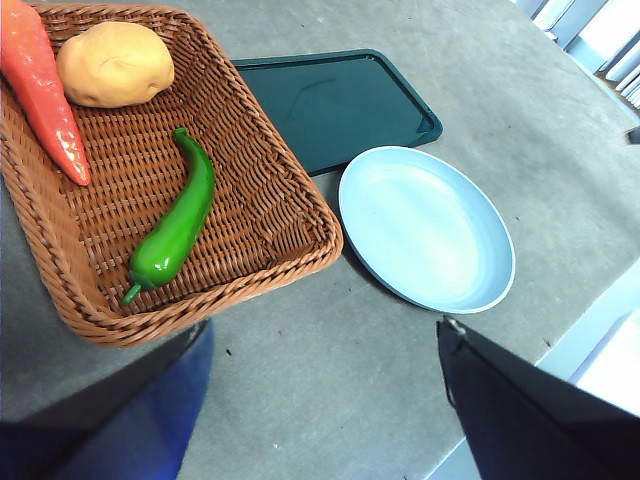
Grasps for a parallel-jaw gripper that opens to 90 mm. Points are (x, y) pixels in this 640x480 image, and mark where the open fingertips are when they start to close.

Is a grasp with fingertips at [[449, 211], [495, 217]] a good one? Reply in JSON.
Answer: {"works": true}

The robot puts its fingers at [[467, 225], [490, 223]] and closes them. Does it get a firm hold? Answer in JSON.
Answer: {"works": true}

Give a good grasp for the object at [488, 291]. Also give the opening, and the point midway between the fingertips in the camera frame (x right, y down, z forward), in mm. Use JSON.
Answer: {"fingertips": [[347, 285], [406, 262]], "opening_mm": 75, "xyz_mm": [47, 30, 418]}

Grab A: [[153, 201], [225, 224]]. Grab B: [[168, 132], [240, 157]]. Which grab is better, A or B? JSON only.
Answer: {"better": "A", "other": "slips"}

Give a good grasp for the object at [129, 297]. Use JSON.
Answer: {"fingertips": [[157, 203], [220, 218]]}

